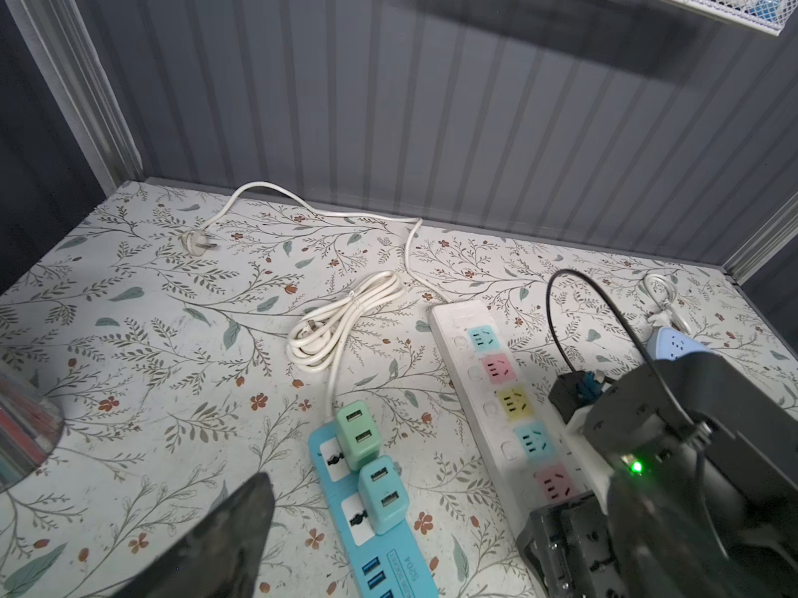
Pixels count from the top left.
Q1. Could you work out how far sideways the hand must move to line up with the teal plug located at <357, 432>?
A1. Left by 6.3 cm.

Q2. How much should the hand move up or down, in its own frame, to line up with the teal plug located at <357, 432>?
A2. Down by 12.2 cm.

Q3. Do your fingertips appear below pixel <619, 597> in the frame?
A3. No.

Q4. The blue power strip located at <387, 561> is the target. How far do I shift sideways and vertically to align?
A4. Left by 3.8 cm / down by 19.6 cm.

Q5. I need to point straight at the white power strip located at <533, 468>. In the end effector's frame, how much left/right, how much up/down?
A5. Right by 9.6 cm / down by 20.1 cm.

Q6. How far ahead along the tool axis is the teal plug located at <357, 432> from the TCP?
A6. Around 13.5 cm.

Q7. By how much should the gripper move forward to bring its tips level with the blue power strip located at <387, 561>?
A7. Around 8.5 cm.

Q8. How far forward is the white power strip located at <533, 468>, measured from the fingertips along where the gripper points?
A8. Around 16.4 cm.

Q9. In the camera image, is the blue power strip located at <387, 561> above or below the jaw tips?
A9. Below.

